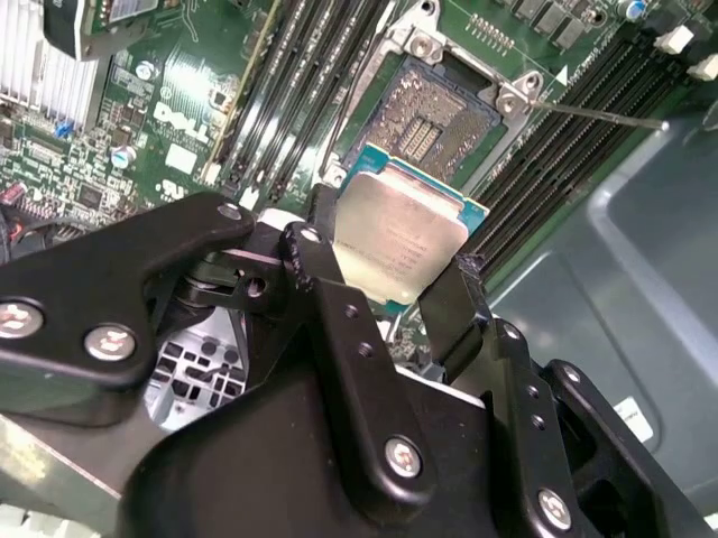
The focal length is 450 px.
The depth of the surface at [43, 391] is 0.055 meters.
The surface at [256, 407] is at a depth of 0.066 meters.
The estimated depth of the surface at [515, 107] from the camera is 0.194 meters.
